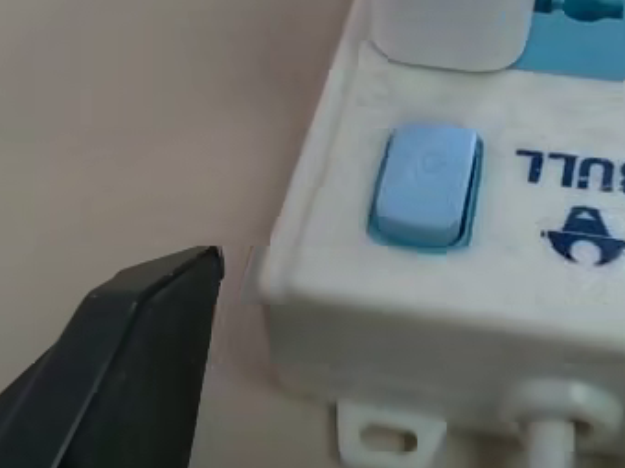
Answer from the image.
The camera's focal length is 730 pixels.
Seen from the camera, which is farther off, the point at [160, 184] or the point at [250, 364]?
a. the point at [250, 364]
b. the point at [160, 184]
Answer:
b
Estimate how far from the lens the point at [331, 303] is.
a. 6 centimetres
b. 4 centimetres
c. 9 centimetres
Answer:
c
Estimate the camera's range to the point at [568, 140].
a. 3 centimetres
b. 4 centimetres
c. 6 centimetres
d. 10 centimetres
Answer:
d
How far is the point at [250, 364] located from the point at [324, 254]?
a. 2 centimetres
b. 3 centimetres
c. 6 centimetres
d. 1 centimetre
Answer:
b
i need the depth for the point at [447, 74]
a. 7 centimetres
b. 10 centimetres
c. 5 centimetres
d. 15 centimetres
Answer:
b
